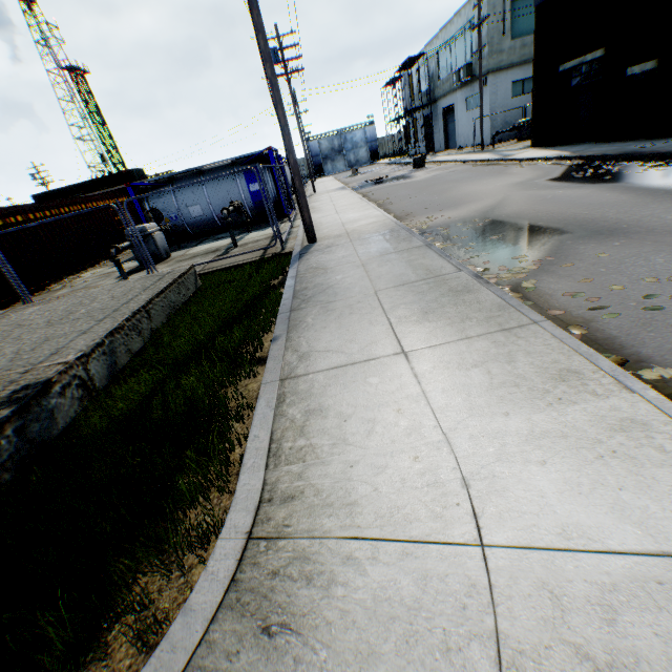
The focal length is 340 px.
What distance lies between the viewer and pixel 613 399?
2332 millimetres

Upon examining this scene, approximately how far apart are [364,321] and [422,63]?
45215 millimetres

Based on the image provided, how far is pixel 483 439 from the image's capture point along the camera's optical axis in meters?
2.29

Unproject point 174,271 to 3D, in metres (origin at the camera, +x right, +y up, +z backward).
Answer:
(-3.61, 1.45, -7.52)

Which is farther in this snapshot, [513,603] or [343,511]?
[343,511]

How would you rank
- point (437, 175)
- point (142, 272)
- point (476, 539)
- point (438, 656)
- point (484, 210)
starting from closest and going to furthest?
point (438, 656) → point (476, 539) → point (484, 210) → point (142, 272) → point (437, 175)

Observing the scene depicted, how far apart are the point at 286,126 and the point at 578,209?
6.82 metres

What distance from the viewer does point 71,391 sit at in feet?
12.6

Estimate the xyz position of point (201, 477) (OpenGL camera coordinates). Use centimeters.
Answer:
(-104, -109, -259)

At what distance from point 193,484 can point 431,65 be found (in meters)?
44.9

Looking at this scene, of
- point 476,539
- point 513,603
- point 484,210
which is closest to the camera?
point 513,603

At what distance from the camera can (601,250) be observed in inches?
199

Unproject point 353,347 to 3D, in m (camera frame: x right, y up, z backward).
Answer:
(0.19, -0.12, -3.78)

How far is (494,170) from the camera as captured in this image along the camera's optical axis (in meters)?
15.6

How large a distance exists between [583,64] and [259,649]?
71.5 ft

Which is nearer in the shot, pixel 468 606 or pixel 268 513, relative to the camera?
pixel 468 606

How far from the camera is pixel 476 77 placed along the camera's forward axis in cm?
2675

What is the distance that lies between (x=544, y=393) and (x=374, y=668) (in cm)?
204

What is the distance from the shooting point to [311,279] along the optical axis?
20.9ft

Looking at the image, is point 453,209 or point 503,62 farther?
point 503,62

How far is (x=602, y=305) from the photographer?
3762 millimetres

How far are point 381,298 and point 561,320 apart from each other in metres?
2.17

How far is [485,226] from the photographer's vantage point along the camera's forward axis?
7.64 meters
